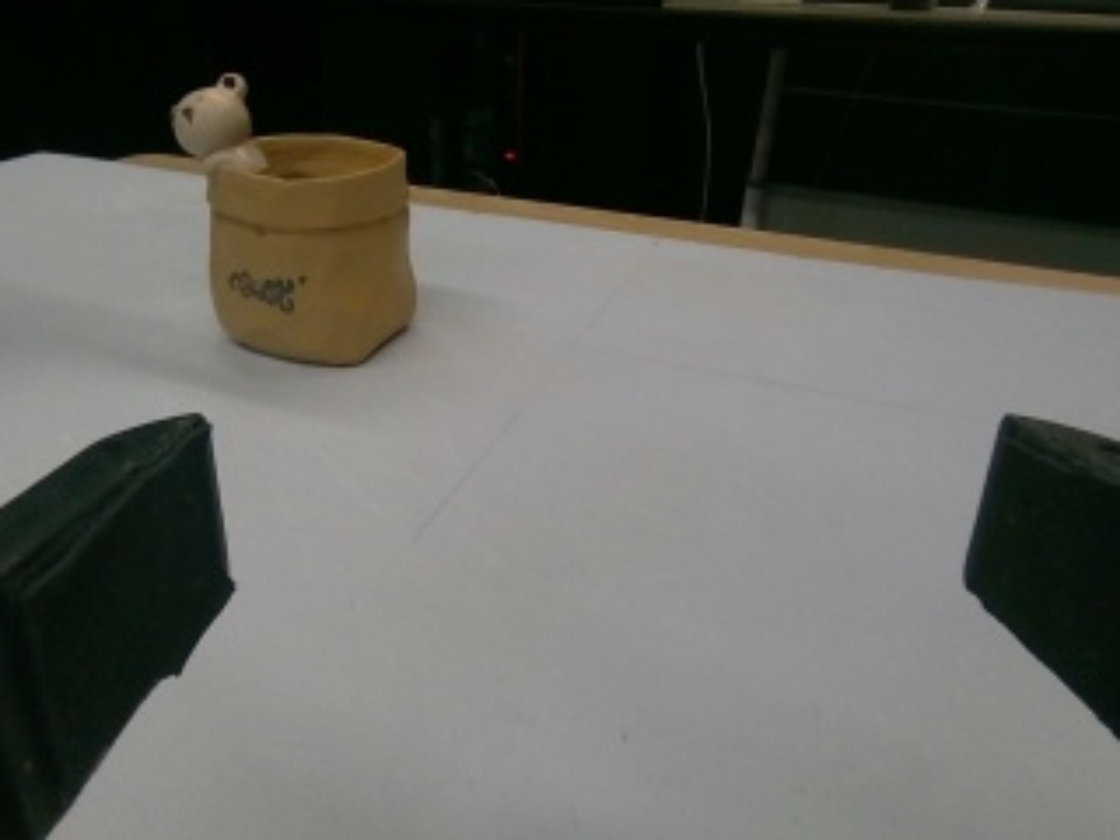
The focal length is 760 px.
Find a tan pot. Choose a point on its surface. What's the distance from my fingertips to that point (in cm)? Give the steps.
Where the fingertips would meet: pixel (590, 464), depth ~ 11.2 cm
Tan pot: pixel (306, 267), depth ~ 28.7 cm
Ahead = object depth - fingertip depth = 28.7 - 11.2 = 17.5 cm
Right of the fingertips ~ -9.3 cm
Down from the fingertips ~ -6.4 cm
Straight-line distance = sqrt(ahead**2 + right**2 + down**2) = sqrt(17.5**2 + (-9.3)**2 + (-6.4)**2) = 20.8 cm
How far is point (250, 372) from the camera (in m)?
0.307
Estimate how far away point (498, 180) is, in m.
2.073
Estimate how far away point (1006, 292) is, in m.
0.389
